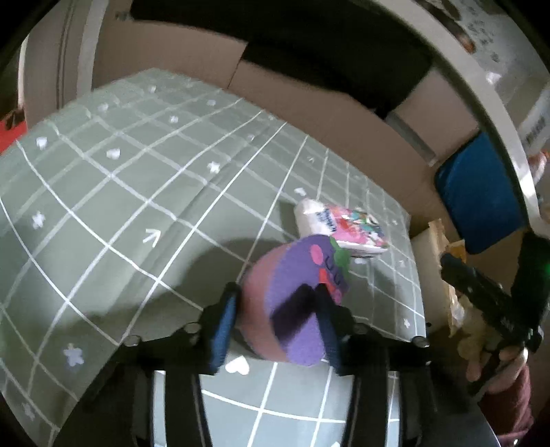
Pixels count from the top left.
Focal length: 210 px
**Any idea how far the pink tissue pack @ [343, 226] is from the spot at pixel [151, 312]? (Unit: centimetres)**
17.8 centimetres

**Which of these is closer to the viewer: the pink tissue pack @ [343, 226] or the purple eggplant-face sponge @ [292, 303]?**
the purple eggplant-face sponge

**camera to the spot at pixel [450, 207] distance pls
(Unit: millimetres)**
367 millimetres

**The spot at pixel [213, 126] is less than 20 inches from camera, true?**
yes

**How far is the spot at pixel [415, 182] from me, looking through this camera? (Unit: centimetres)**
36.9 centimetres

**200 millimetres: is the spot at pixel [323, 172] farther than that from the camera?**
yes

